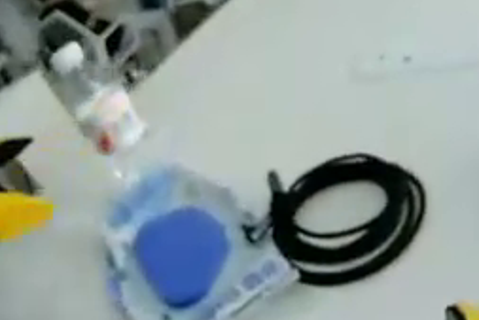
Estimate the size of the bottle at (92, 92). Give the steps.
Physical span: about 12.7 cm
Edge pixels: (62, 46), (133, 152)
Apparent span = sqrt((133 - 62)^2 + (152 - 46)^2) = 128 px
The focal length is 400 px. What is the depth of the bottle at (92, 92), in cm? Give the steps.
Distance = focal length * physical span / apparent span = 400 * 12.7 / 128 = 39.7 cm
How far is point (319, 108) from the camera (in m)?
0.399
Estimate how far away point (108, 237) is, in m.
0.370
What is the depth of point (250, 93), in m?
0.505
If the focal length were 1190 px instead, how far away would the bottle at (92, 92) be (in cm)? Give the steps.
Distance = focal length * physical span / apparent span = 1190 * 12.7 / 128 = 118.1 cm
